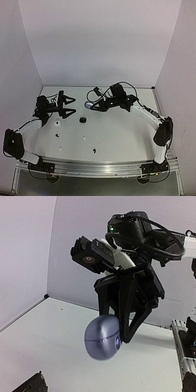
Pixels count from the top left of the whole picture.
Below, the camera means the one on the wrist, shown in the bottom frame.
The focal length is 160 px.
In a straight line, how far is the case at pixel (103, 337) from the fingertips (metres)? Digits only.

0.064

